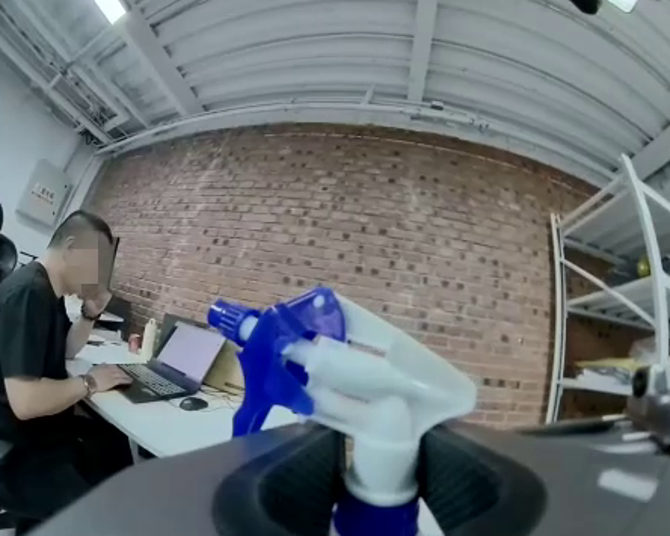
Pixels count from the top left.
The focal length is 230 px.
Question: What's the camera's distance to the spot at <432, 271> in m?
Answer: 1.08

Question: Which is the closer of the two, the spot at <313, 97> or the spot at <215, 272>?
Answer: spot at <215, 272>

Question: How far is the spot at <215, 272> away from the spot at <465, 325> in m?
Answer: 1.38

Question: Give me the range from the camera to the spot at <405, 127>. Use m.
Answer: 1.43

